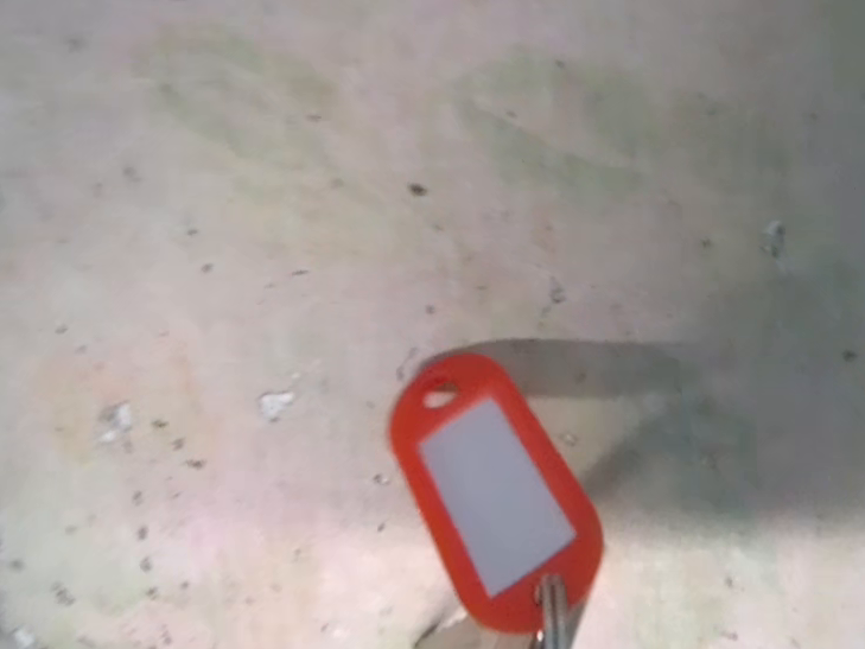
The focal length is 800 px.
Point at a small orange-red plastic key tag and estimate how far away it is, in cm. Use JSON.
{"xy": [509, 513], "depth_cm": 12.3}
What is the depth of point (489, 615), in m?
0.12
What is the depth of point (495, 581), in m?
0.12
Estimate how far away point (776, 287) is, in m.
0.13
